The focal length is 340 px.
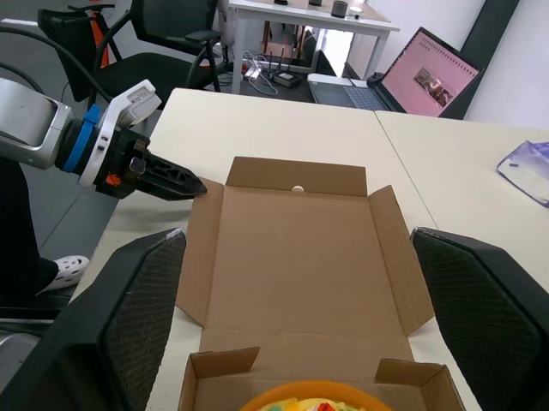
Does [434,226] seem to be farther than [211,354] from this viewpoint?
Yes

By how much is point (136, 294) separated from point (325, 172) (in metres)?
0.359

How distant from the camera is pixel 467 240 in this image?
0.274ft

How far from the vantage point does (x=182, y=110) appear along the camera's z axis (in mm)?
569

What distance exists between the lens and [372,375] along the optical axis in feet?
0.885

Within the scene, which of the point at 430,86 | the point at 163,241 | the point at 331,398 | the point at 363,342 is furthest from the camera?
the point at 430,86

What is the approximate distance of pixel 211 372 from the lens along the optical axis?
0.245 meters

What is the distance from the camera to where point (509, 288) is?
65 millimetres

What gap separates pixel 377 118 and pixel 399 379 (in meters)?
0.522

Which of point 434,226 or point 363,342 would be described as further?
point 434,226

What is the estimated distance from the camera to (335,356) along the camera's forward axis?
27.7cm

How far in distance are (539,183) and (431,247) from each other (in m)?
0.558

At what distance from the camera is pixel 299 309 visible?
306 millimetres

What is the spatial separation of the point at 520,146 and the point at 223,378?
56.4 centimetres

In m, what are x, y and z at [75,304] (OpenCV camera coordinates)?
(-0.036, 0.018, 0.062)

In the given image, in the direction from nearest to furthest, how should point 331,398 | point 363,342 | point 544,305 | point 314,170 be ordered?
point 544,305
point 331,398
point 363,342
point 314,170

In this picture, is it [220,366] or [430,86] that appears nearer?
[220,366]

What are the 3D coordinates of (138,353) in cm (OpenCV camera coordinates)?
(-2.7, 3.0, 6.8)

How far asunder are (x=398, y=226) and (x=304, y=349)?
17.4 centimetres

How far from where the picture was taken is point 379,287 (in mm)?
337

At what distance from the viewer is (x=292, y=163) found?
15.89 inches

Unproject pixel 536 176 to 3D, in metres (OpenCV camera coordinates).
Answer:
(0.409, -0.047, 0.514)

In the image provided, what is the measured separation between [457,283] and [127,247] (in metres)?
0.079
